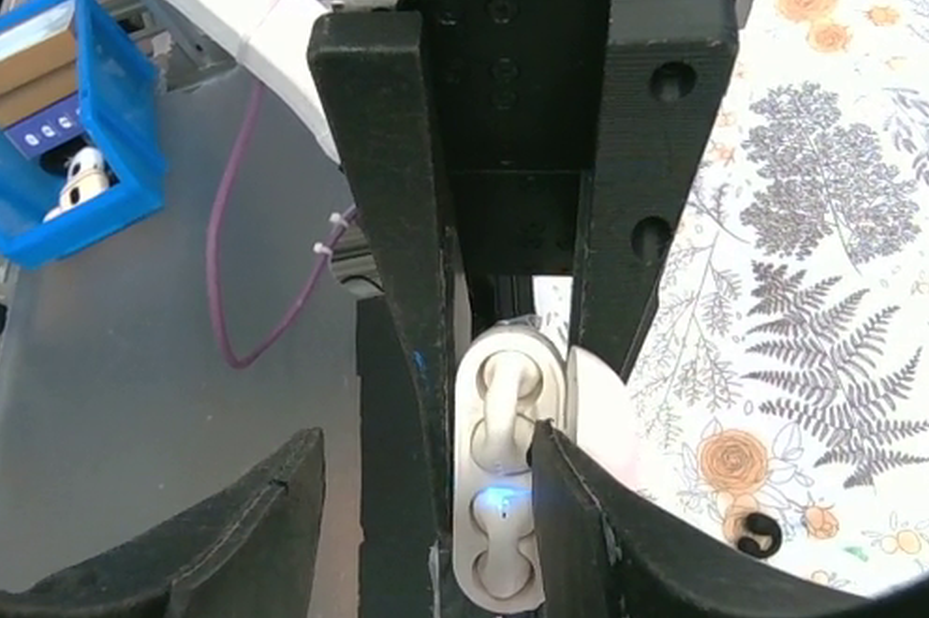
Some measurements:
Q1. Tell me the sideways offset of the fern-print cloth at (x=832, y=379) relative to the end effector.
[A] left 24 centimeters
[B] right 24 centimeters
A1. [B]

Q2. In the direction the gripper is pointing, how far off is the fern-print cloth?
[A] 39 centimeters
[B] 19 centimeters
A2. [B]

